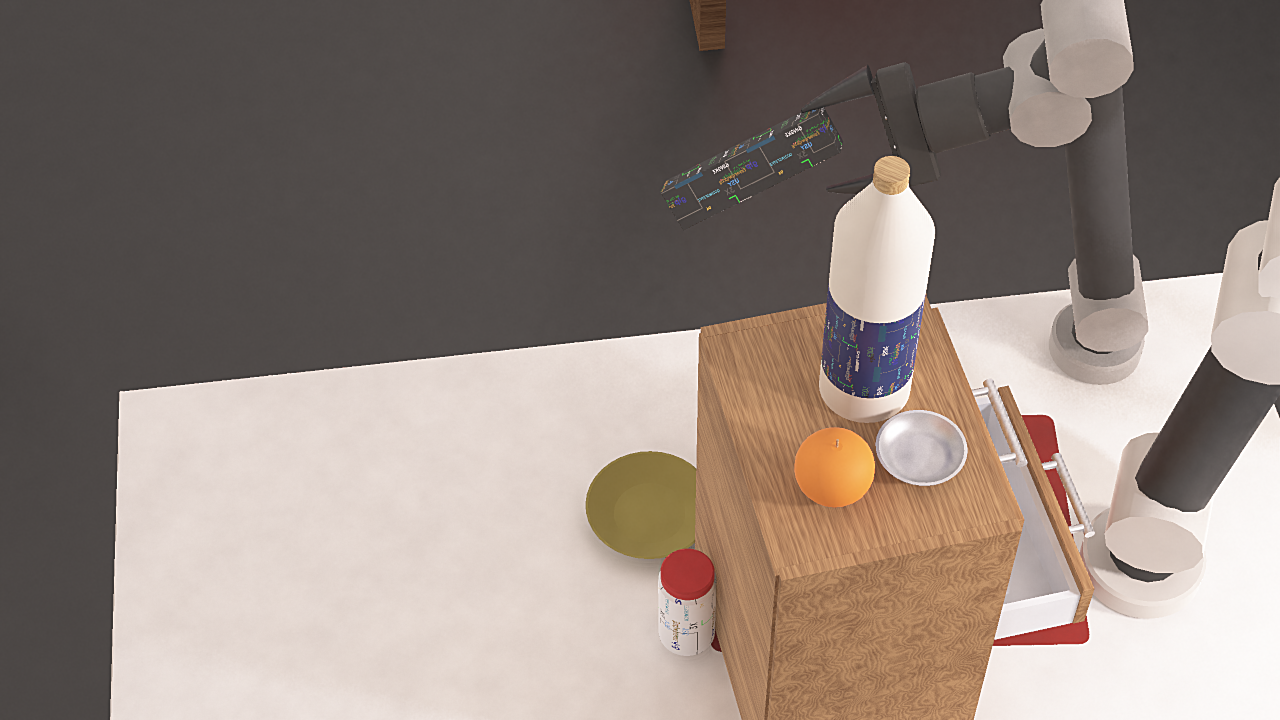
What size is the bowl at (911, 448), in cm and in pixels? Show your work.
Physical size ≈ 8.4 cm
Endpoints: (876, 448), (966, 448)
Apparent size = 966 - 876 = 90 px
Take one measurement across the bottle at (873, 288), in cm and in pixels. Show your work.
Physical size ≈ 8.6 cm
Endpoints: (828, 284), (925, 294)
Apparent size = √((925 - 828)² + (294 - 284)²) = 98 px
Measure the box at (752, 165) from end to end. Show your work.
Physical size ≈ 20.6 cm
Endpoints: (670, 207), (833, 125)
Apparent size = √((833 - 670)² + (207 - 125)²) = 182 px
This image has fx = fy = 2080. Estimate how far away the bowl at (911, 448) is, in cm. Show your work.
Distance from the camera = focal length × physical size / apparent size = 2080 × 8.4 / 90 = 194.1 cm
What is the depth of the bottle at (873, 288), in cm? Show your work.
Distance from the camera = focal length × physical size / apparent size = 2080 × 8.6 / 98 = 182.5 cm
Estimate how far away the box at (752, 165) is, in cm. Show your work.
Distance from the camera = focal length × physical size / apparent size = 2080 × 20.6 / 182 = 235.4 cm
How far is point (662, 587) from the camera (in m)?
2.228
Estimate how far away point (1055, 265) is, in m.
3.632
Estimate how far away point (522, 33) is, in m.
3.990
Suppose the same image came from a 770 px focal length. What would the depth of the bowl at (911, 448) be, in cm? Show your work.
Distance from the camera = focal length × physical size / apparent size = 770 × 8.4 / 90 = 71.9 cm
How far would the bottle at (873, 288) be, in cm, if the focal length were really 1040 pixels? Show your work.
Distance from the camera = focal length × physical size / apparent size = 1040 × 8.6 / 98 = 91.3 cm
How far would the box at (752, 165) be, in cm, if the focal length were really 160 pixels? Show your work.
Distance from the camera = focal length × physical size / apparent size = 160 × 20.6 / 182 = 18.1 cm
